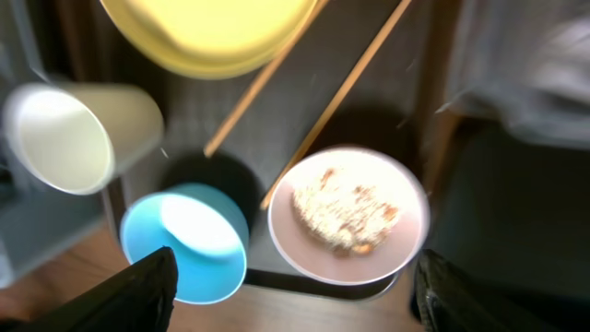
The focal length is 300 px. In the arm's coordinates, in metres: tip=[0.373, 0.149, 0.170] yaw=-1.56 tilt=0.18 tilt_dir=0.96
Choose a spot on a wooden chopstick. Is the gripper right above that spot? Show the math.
Wooden chopstick: at (392, 21)
Going straight down, the gripper lands at: (322, 141)
Gap right in the image ≈ 0.048 m
Gap up in the image ≈ 0.093 m
Image right, in the arm's axes = (cos(yaw), sin(yaw)) = (cos(-1.56), sin(-1.56)) = (0.011, -1.000)
Image up, in the arm's axes = (-sin(yaw), cos(yaw)) = (1.000, 0.011)
Move = gap right × image right + gap up × image up = 0.048 × (0.011, -1.000) + 0.093 × (1.000, 0.011) = (0.094, -0.047) m
Goal = tip + move = (0.373, 0.149) + (0.094, -0.047) = (0.467, 0.102) m
Length of the move = √(0.094² + (-0.047)²) = 0.105 m
Lined up (within 0.02 m)? 0.105 ≥ 0.02, so no
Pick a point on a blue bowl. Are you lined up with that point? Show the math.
Blue bowl: at (212, 275)
Going straight down, the gripper lands at: (322, 141)
Gap right in the image ≈ -0.109 m
Gap up in the image ≈ -0.145 m
Image right, in the arm's axes = (cos(yaw), sin(yaw)) = (cos(-1.56), sin(-1.56)) = (0.011, -1.000)
Image up, in the arm's axes = (-sin(yaw), cos(yaw)) = (1.000, 0.011)
Move = gap right × image right + gap up × image up = -0.109 × (0.011, -1.000) + (-0.145) × (1.000, 0.011) = (-0.146, 0.107) m
Goal = tip + move = (0.373, 0.149) + (-0.146, 0.107) = (0.227, 0.256) m
Length of the move = √((-0.146)² + 0.107²) = 0.181 m
Lined up (within 0.02 m)? 0.181 ≥ 0.02, so no
